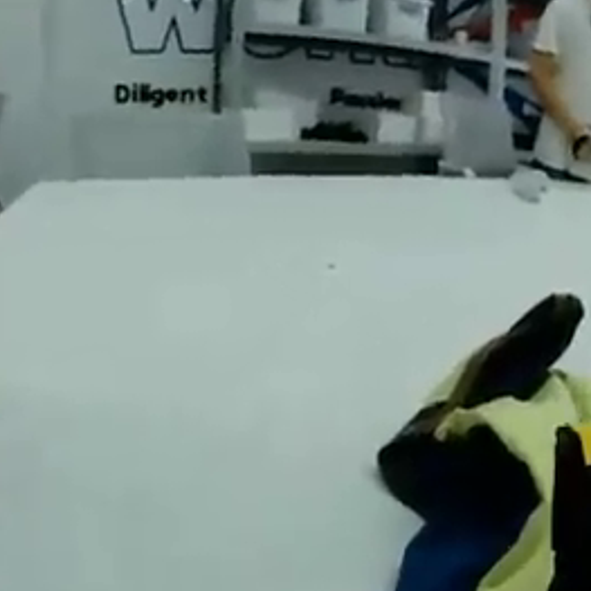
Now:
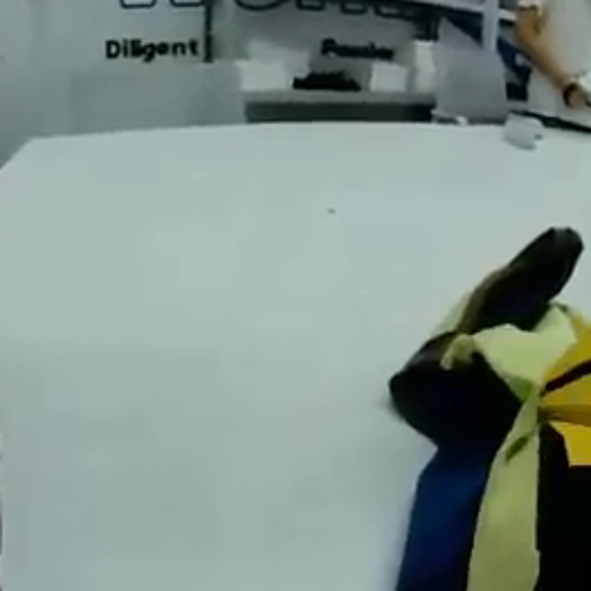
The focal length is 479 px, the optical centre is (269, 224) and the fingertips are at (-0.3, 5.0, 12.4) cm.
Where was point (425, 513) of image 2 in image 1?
[411, 586]
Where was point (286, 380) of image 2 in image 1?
[274, 446]
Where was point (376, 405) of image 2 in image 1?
[363, 476]
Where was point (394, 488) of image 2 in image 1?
[379, 561]
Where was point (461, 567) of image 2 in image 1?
out of view
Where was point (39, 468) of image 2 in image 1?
[23, 516]
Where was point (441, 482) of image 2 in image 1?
[428, 554]
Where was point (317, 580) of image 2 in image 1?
out of view
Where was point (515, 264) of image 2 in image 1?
[514, 331]
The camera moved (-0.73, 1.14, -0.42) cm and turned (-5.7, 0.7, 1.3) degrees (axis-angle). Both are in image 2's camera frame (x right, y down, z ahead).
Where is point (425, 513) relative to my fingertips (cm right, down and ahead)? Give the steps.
In image 1: (411, 586)
Lens distortion: too large to triangulate
Depth by eye ≈ 17.7 cm
Right of the camera ≈ 7.0 cm
Down from the camera ≈ 12.9 cm
Offset = (right, down, depth) − fingertips = (7.0, 12.9, 17.7) − (-0.3, 5.0, 12.4) = (7.3, 7.9, 5.3) cm
Between the fingers? no
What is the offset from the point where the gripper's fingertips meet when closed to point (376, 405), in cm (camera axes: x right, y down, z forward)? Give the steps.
In image 1: (363, 476)
Lens distortion: too large to triangulate
Depth by eye ≈ 26.6 cm
Right of the camera ≈ 6.4 cm
Down from the camera ≈ 10.8 cm
Offset = (right, down, depth) − fingertips = (6.4, 10.8, 26.6) − (-0.3, 5.0, 12.4) = (6.7, 5.8, 14.2) cm
Between the fingers? no
